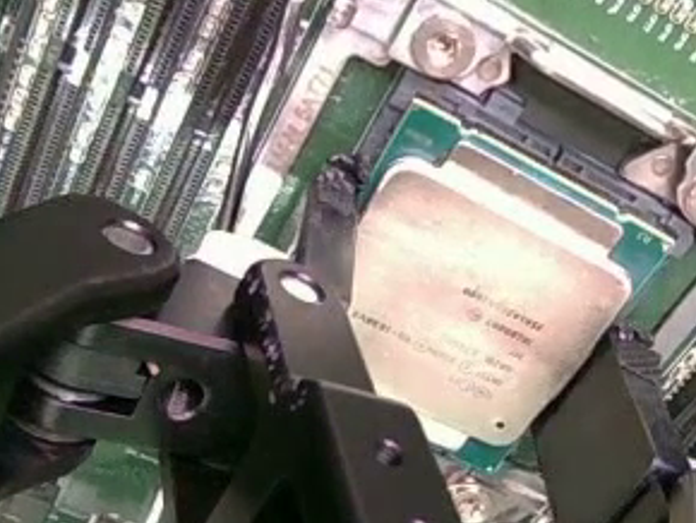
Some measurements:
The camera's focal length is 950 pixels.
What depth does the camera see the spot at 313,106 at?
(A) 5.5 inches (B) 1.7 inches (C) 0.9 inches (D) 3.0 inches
(A)
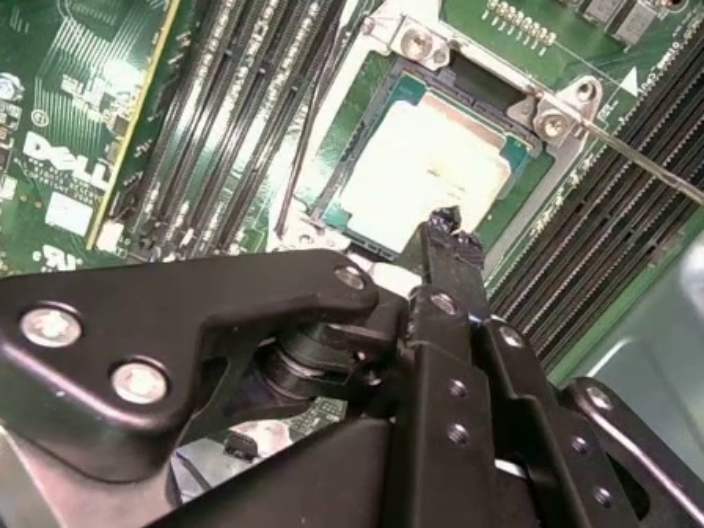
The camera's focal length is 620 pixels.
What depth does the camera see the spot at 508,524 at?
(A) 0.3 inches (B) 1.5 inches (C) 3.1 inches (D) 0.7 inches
(C)
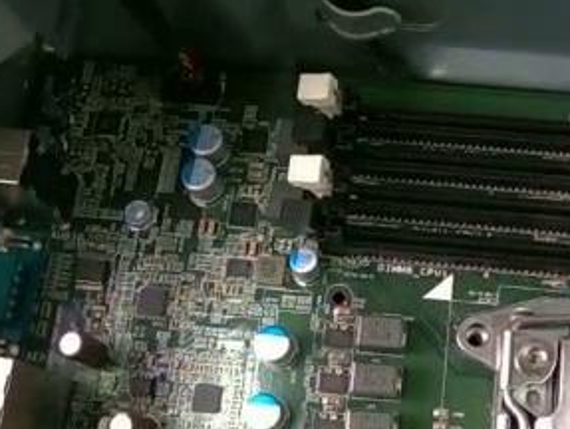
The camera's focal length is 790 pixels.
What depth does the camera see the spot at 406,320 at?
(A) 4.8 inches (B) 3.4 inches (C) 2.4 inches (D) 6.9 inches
(D)
